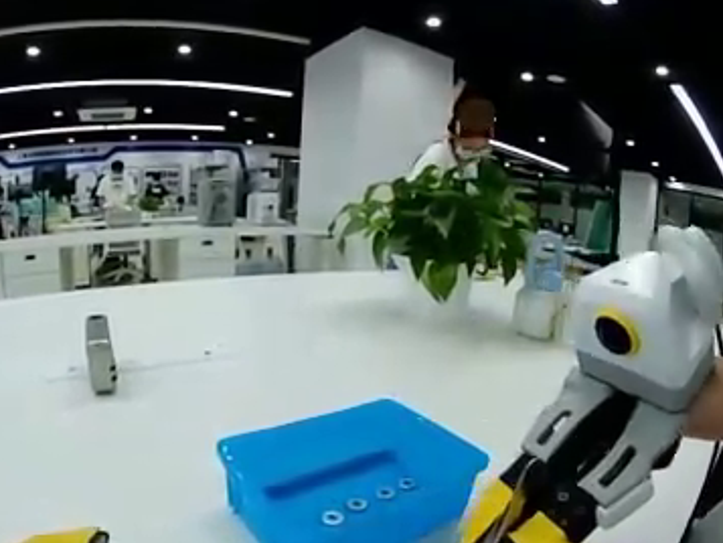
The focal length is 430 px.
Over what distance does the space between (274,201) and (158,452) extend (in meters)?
3.37

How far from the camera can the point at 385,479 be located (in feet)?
1.06

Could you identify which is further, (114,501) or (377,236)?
(377,236)

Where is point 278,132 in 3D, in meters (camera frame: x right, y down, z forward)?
(-1.010, -1.791, 5.190)

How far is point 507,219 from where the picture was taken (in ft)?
2.44

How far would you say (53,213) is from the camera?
422.7 centimetres

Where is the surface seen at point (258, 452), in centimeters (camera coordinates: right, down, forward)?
(-7.4, 13.2, 28.5)

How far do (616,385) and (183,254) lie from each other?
2.73m

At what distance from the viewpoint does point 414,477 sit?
0.33 meters

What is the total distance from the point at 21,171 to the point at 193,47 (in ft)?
9.14

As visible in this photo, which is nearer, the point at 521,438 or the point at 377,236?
the point at 521,438

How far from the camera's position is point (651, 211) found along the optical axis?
5.11 meters

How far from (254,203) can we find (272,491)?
344.1cm

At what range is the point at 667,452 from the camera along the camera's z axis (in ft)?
0.51

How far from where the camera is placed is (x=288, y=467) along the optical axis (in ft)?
0.99

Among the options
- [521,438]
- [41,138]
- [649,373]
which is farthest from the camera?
[41,138]

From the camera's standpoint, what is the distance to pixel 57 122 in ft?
13.97

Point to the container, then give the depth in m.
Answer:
(296, 541), 0.188 m
